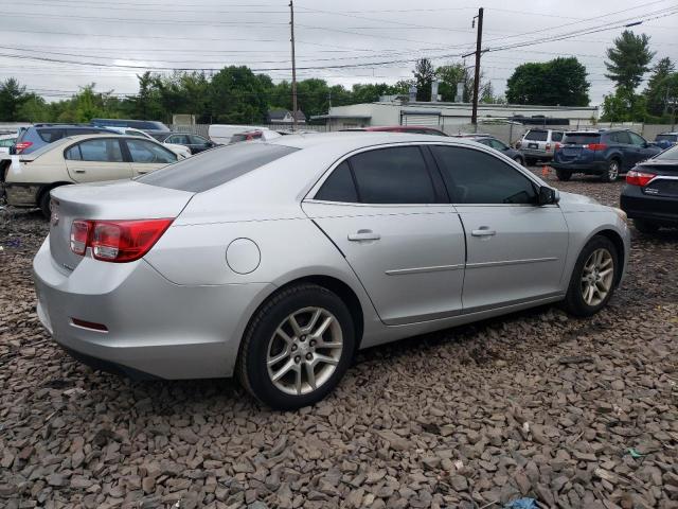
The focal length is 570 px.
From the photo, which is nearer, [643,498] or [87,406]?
[643,498]

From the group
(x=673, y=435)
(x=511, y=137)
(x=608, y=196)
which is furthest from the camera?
(x=511, y=137)

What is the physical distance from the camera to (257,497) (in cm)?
252

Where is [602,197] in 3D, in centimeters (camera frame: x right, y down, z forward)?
(598, -129, 1287)

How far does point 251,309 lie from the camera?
2844 mm

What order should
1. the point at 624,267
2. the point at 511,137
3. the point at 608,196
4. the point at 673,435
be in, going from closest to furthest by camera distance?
the point at 673,435
the point at 624,267
the point at 608,196
the point at 511,137

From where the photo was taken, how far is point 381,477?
2650mm

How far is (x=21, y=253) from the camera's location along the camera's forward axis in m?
6.92

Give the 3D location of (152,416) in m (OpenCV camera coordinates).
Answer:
(-1.04, 0.89, 3.13)

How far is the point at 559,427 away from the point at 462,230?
4.38 ft

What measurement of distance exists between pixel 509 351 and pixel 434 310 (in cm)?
79

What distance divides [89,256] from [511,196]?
2.89 metres

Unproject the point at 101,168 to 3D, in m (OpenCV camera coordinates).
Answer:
(-3.94, -1.43, 9.38)

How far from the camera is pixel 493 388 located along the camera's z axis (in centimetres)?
349

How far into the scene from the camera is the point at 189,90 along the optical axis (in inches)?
2259

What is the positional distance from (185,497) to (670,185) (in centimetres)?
709

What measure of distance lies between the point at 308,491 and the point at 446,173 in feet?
7.38

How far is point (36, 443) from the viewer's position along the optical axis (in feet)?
9.44

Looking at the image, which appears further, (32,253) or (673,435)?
(32,253)

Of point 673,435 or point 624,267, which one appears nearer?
point 673,435

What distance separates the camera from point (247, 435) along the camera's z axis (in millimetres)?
2980

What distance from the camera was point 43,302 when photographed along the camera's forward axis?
9.98ft

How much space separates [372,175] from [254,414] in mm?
1575
